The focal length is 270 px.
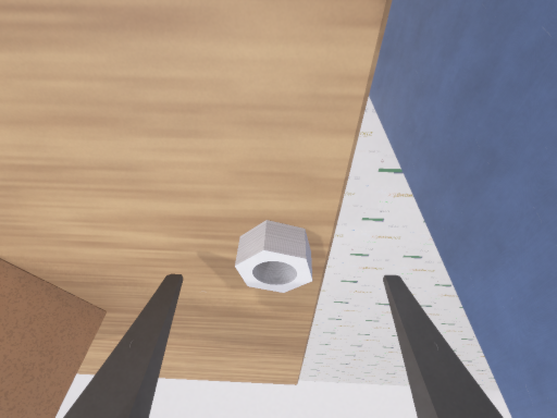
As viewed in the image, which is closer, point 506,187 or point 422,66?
point 506,187

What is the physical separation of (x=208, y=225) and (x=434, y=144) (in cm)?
54.8

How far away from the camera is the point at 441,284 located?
6.287ft

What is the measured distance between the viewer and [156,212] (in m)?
0.124

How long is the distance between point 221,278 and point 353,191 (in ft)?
4.054

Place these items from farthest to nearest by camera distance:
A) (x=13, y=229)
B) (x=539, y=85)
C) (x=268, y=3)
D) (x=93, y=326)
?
(x=539, y=85) > (x=93, y=326) > (x=13, y=229) > (x=268, y=3)

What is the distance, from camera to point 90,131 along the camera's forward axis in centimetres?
9.5

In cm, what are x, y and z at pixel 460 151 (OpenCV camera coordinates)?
(30.4, -9.5, 45.4)

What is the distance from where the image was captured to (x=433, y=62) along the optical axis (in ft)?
1.806

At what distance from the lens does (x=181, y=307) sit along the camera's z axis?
19.5 cm

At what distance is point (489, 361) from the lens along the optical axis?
1.237ft

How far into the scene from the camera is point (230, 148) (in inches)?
3.83

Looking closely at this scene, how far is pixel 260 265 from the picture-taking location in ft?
0.446

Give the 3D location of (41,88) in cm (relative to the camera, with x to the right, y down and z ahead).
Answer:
(-7.3, -3.7, 8.4)

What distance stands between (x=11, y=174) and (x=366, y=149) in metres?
1.175

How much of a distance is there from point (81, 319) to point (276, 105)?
0.660 feet

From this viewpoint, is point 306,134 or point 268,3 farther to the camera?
point 306,134

